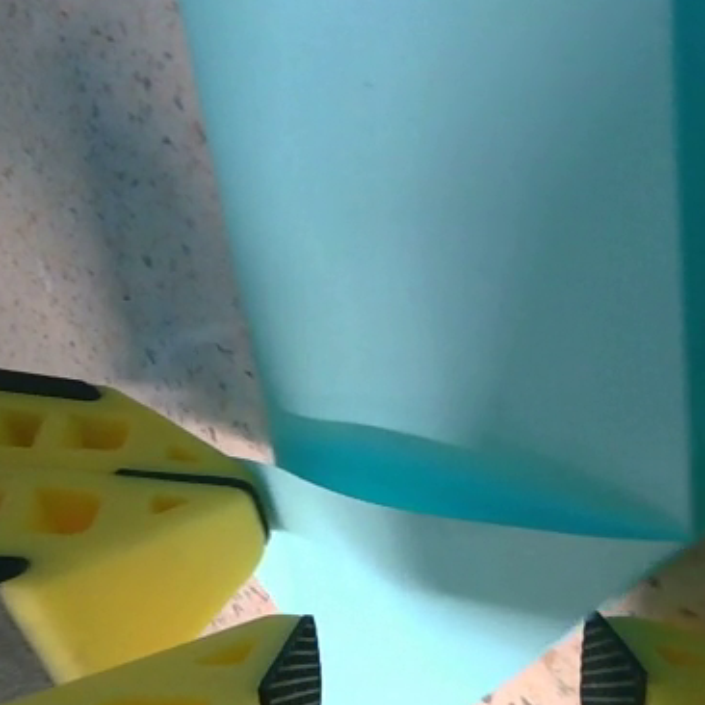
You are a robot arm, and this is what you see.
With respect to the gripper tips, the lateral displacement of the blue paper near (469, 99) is 0.2 centimeters to the right.
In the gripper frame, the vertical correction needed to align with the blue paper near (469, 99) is 6.2 centimeters up.
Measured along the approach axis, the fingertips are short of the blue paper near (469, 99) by 2.1 centimeters.
